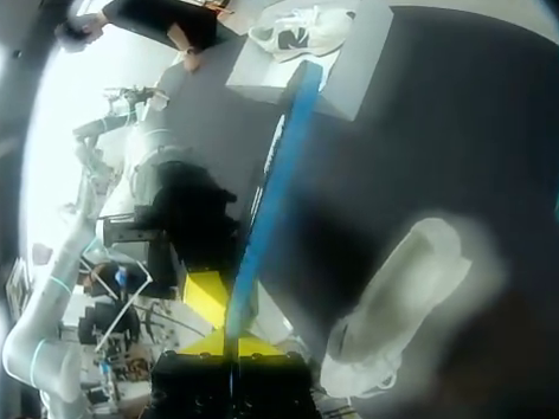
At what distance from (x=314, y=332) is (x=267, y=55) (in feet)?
2.33

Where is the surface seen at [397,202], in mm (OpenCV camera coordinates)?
(178, -14, 346)

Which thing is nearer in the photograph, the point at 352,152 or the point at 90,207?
the point at 352,152

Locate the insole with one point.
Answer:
[280,187]

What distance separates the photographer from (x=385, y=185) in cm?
36.6

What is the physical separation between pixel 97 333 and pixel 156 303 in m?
1.33

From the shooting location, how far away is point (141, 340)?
3.32 meters

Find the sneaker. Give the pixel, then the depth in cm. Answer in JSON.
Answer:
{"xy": [396, 294], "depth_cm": 23.6}

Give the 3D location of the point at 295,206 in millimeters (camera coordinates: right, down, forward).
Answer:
(32, -6, 500)

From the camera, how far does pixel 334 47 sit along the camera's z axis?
46.2cm

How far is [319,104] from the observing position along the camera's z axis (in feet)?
1.42

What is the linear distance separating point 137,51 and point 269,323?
4.50m

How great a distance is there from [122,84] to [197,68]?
3.18m

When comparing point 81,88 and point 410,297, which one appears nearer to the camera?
point 410,297

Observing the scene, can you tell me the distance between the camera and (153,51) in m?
3.34

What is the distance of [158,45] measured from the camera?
131.71 inches

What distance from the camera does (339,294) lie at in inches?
15.21

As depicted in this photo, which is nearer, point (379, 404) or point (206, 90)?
point (379, 404)

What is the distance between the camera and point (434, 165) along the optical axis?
309 mm
